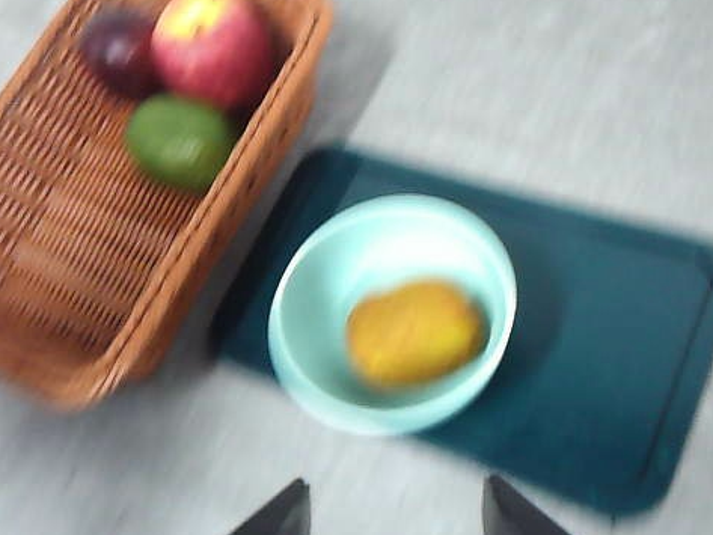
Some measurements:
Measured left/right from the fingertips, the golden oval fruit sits 12.4 cm left.
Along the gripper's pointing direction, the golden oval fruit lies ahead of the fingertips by 30.9 cm.
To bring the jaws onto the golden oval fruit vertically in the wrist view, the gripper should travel 3.4 cm up.
